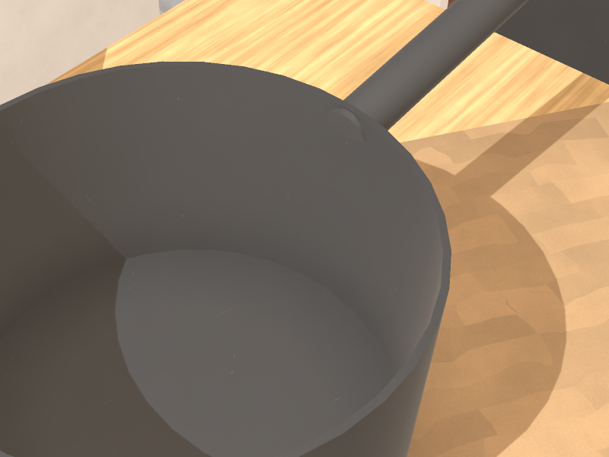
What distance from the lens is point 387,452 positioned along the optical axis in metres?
0.345

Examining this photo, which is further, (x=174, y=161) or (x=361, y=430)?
(x=174, y=161)

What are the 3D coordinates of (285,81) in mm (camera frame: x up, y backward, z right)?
(61, -415, -8)

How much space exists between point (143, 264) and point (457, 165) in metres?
0.182

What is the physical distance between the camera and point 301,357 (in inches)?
17.89

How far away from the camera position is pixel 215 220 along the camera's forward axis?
1.586ft

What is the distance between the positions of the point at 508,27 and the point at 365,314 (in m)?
0.665

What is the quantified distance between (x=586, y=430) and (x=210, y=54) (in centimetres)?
32.1

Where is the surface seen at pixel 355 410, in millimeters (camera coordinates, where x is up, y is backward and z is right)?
(-79, -436, 22)

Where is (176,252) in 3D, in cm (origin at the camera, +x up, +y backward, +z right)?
(-1.2, -49.6, -6.4)

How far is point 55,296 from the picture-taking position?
474mm

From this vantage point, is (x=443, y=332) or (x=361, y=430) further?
(x=443, y=332)

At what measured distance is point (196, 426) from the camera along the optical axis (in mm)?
428

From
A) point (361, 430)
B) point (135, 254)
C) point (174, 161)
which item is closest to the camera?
point (361, 430)

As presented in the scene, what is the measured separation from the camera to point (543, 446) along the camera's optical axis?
431 millimetres

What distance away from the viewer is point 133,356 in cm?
45.2

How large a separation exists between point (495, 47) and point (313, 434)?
0.309 metres

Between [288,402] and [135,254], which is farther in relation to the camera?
[135,254]

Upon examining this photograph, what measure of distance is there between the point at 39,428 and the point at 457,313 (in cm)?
19.9

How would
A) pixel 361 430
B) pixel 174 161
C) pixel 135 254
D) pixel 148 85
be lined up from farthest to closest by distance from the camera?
pixel 135 254, pixel 174 161, pixel 148 85, pixel 361 430

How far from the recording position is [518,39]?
105.3 centimetres

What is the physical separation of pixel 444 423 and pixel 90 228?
0.606ft

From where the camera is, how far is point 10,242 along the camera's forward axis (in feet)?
1.431
